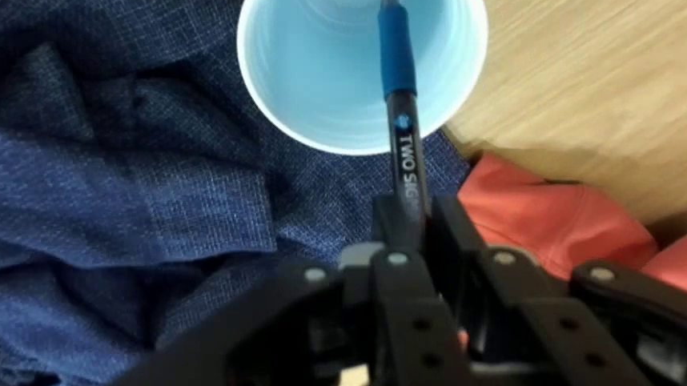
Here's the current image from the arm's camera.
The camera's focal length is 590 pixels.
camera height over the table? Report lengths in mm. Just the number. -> 339
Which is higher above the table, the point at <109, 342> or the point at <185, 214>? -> point at <109, 342>
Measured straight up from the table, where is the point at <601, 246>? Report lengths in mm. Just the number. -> 38
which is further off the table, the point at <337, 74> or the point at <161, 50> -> point at <337, 74>
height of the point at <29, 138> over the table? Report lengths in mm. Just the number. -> 78
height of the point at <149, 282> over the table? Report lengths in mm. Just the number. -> 26
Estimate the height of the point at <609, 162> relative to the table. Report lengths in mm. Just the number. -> 0
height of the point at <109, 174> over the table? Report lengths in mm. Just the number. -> 67
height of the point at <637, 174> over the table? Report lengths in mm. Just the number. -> 0
